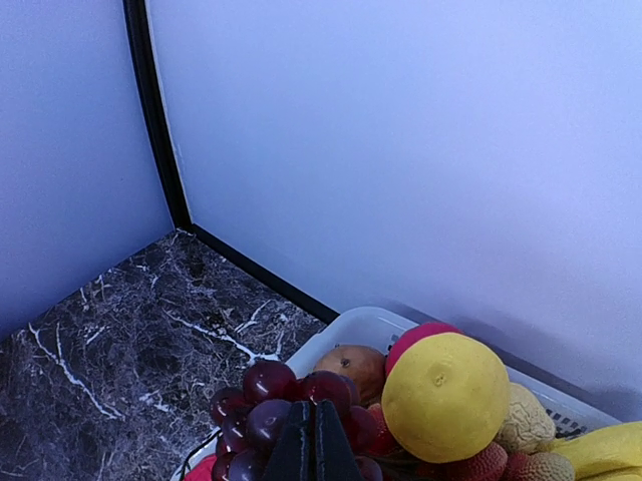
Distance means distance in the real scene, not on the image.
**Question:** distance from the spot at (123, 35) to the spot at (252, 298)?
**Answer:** 49 cm

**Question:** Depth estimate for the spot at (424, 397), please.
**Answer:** 15 cm

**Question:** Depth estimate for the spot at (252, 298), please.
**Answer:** 49 cm

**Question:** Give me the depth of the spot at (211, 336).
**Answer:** 43 cm

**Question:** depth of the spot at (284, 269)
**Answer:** 52 cm

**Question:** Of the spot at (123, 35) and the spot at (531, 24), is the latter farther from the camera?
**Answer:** No

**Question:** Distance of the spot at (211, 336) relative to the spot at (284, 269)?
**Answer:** 15 cm

